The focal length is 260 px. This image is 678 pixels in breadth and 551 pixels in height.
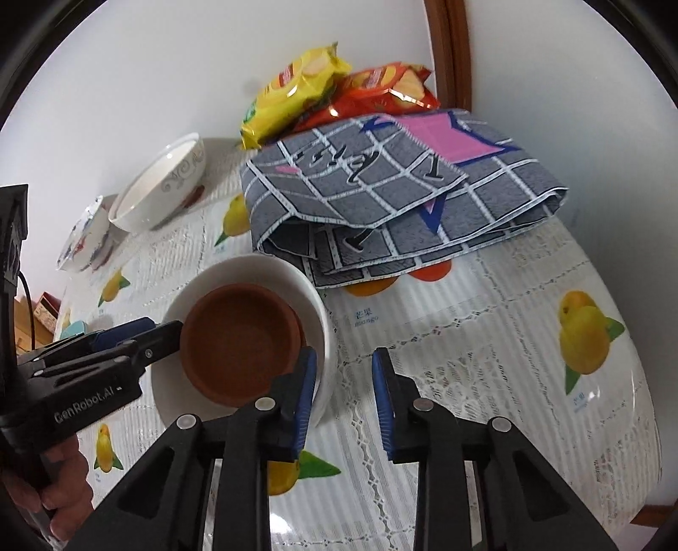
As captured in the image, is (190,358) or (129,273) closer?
(190,358)

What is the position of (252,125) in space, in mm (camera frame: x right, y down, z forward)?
(-125, -222, 289)

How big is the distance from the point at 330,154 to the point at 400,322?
16.4cm

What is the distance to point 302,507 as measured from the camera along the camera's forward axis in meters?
0.122

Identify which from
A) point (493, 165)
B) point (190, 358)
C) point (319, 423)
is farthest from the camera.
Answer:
point (493, 165)

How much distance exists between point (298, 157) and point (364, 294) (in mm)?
151

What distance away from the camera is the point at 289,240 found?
18.5cm

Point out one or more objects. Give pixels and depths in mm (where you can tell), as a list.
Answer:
- blue-patterned bowl (81, 241)
- large white bowl (161, 186): 251 mm
- folded grey checked cloth (394, 190): 193 mm

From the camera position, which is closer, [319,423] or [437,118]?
[319,423]

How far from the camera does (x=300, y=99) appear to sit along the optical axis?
25.7 cm

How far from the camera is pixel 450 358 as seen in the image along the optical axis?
5.94 inches

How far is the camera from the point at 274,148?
245 millimetres

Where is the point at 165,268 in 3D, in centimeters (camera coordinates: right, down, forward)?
(-21.7, -2.5, 26.2)

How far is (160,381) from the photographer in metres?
0.126

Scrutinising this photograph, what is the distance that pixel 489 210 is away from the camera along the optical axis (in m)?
0.165

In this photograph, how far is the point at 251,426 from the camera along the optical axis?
6.5 centimetres

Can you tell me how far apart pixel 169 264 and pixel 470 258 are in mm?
316

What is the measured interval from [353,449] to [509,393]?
0.337 feet
